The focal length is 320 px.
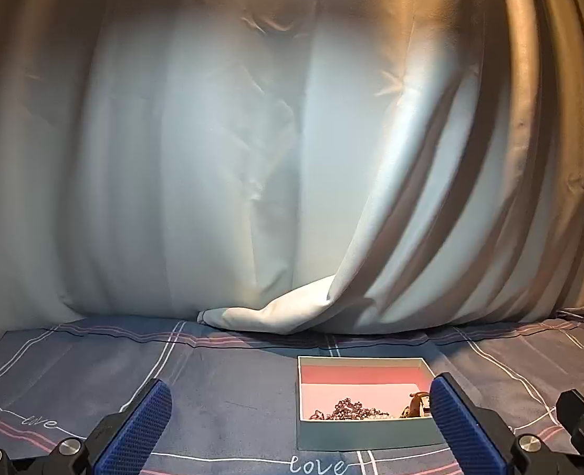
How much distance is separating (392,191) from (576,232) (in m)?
0.668

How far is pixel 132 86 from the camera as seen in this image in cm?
43.3

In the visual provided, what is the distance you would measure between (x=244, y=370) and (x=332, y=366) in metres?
0.145

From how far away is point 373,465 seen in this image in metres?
0.285

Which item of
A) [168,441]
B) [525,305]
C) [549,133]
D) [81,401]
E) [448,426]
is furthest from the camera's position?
[525,305]

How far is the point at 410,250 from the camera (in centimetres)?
50.4

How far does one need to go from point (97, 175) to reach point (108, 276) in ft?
0.716

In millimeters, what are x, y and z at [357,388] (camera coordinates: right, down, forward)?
(101, 229, 449)

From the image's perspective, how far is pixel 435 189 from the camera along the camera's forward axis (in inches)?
18.51

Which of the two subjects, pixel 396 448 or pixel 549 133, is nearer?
pixel 396 448

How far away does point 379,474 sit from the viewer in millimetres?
271

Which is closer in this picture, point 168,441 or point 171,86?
point 168,441

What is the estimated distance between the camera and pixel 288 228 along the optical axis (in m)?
0.599

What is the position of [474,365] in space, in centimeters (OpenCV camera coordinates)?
(33.9, 22.6, 49.1)

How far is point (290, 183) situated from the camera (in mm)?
553

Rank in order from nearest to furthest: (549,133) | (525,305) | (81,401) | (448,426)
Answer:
(448,426) < (81,401) < (549,133) < (525,305)

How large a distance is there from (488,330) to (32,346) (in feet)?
3.308

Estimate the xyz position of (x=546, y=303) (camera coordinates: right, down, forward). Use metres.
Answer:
(0.726, 0.157, 0.696)

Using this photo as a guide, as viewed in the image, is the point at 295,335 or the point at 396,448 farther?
the point at 295,335

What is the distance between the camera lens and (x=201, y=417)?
1.175 feet

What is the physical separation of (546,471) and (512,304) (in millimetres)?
783

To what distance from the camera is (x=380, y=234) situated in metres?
0.462

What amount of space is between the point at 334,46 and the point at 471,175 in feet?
1.076
